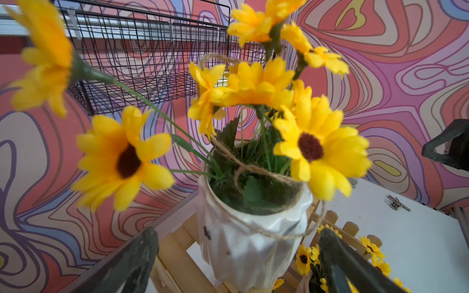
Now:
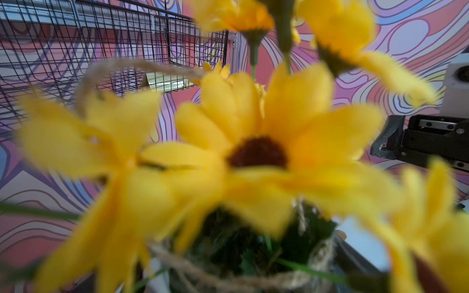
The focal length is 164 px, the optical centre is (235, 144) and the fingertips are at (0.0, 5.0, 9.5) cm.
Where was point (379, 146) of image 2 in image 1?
[436, 149]
